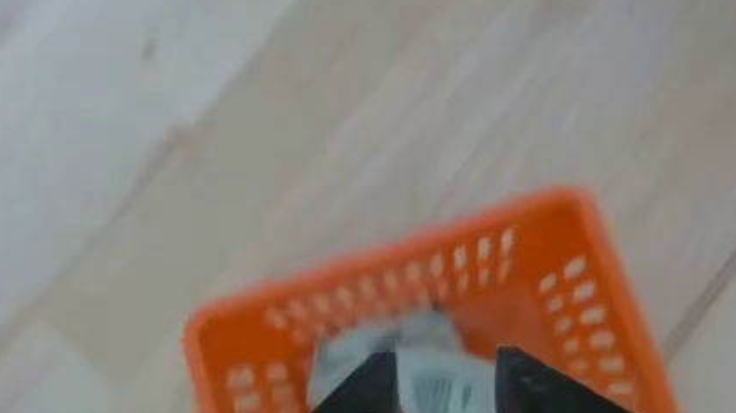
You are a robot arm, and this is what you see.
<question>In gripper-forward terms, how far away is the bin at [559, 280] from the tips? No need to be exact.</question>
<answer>Still 6 centimeters.</answer>
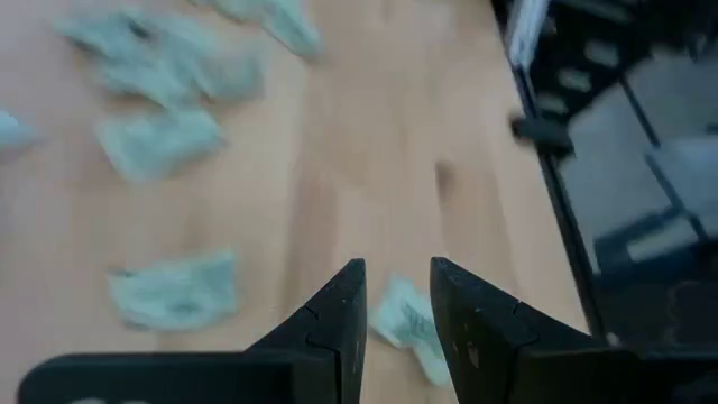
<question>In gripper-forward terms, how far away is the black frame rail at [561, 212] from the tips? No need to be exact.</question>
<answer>Still 14 centimeters.</answer>
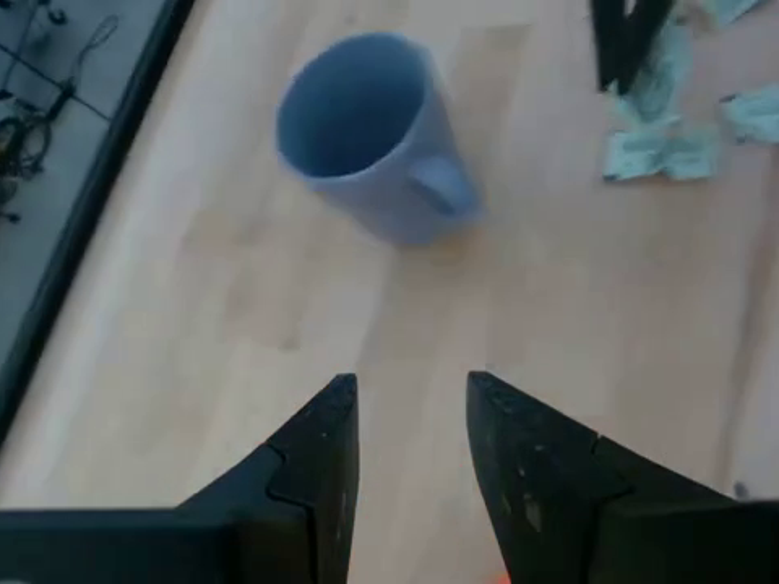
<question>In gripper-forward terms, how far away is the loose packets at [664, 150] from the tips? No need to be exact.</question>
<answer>Still 20 centimeters.</answer>
